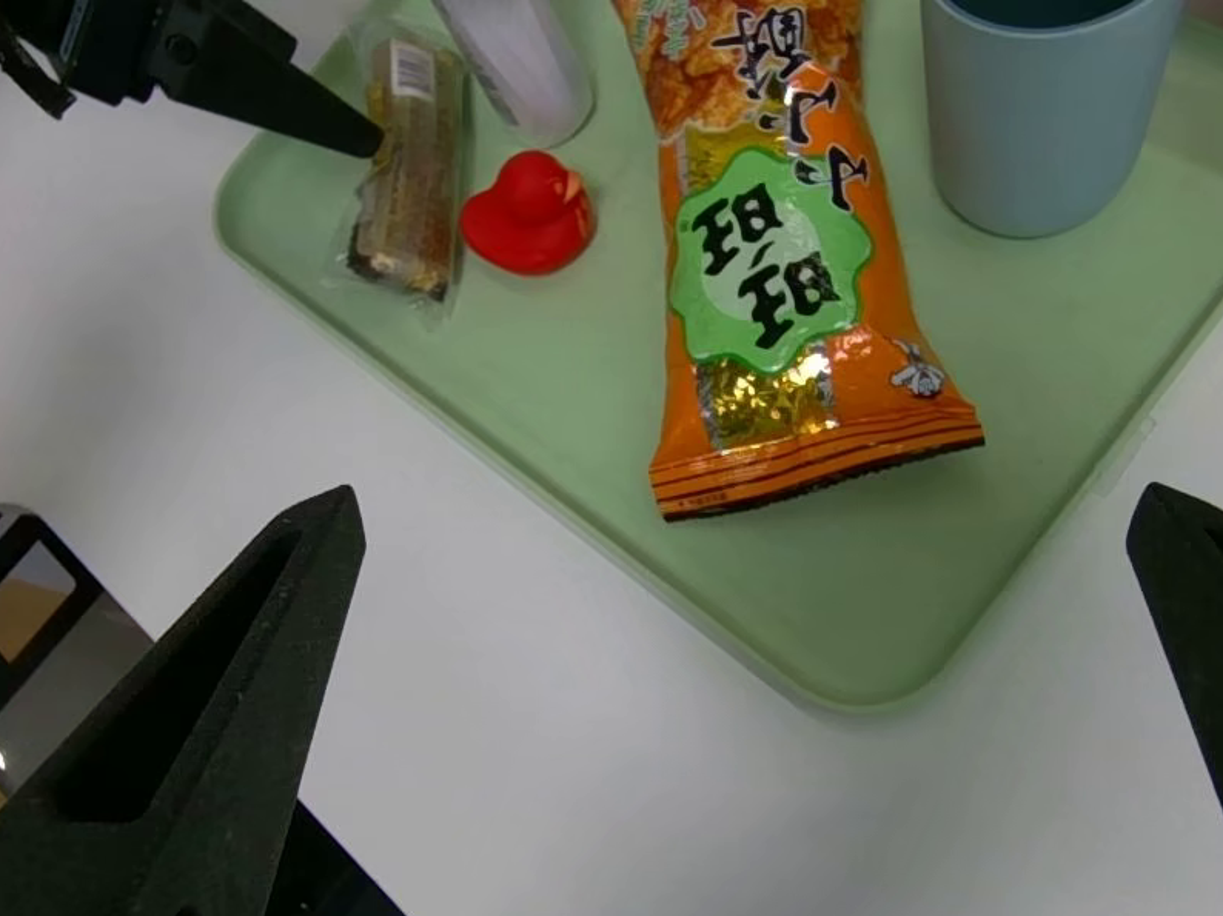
<question>Give me the width of the small red toy, please.</question>
<answer>47 mm</answer>
<question>When you look at this picture and think about how far things are from the camera, which would you say is nearer, the orange snack bag or the small red toy?</question>
<answer>The orange snack bag</answer>
